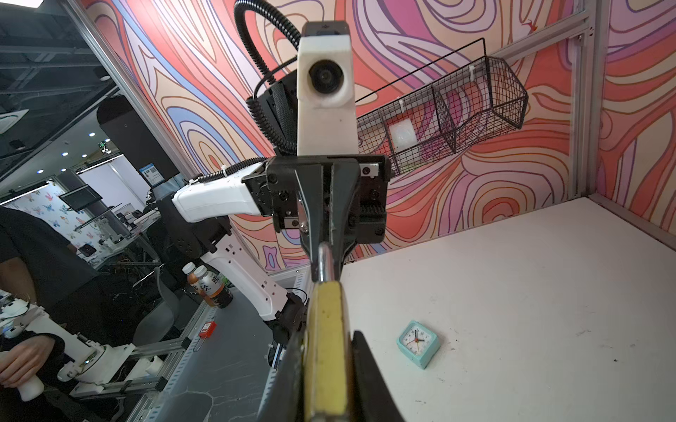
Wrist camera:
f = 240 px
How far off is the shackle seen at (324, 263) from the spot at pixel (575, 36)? 74.3cm
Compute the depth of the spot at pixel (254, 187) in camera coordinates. 30.5cm
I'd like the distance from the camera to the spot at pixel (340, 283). 9.3cm
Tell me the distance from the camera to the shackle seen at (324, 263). 11.3cm
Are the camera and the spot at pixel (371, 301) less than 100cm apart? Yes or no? yes
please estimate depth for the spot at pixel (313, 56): 13.6cm
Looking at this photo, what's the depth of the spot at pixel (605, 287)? 42.6cm
